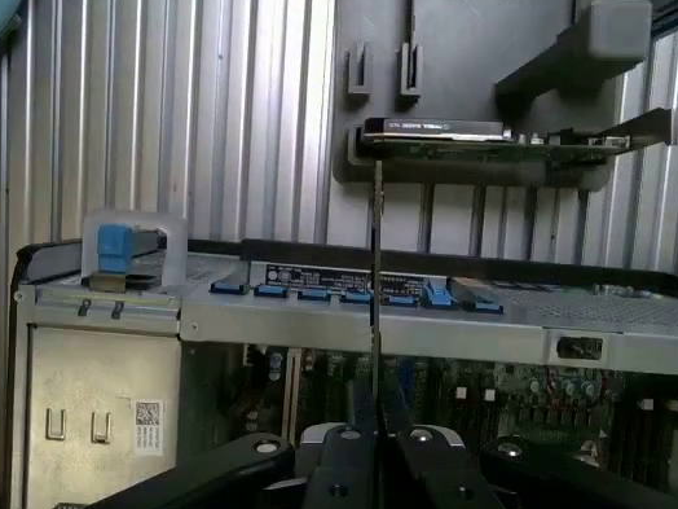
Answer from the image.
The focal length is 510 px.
pixel (54, 282) distance to camera ... 225 millimeters.
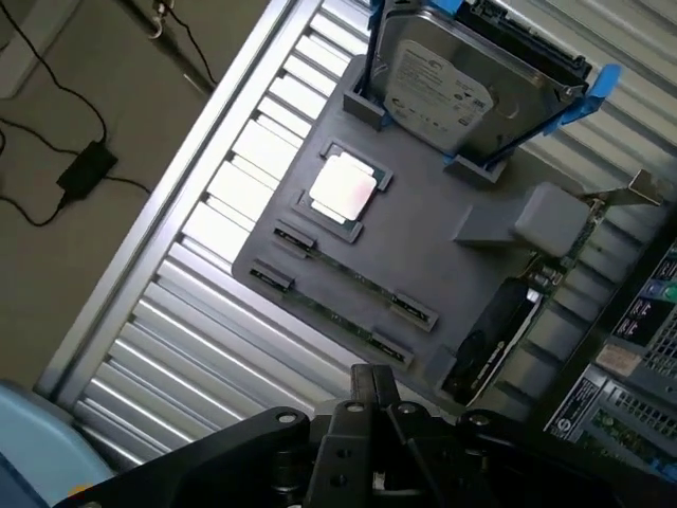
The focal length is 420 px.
the silver chip at (344, 189) distance to camera ... 320 millimeters.
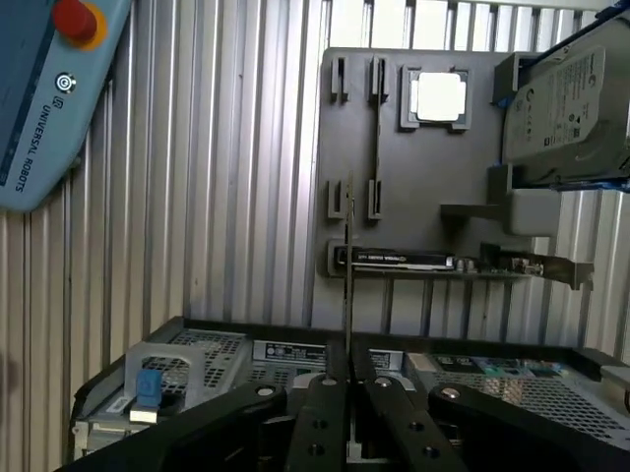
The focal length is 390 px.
the holder at (424, 168) distance to camera ... 365 millimeters.
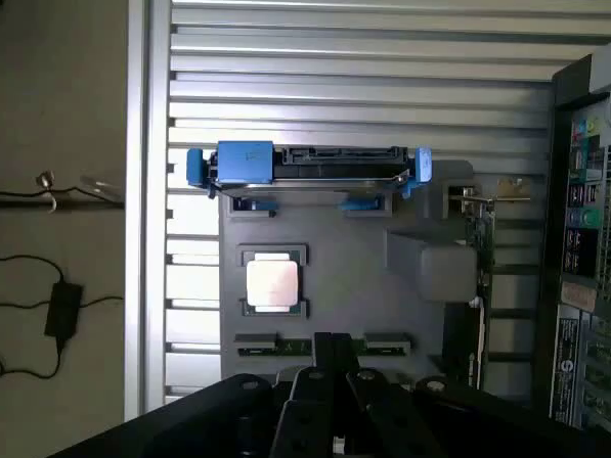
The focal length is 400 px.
the grey fixture at (362, 287) distance to camera ... 344 millimeters.
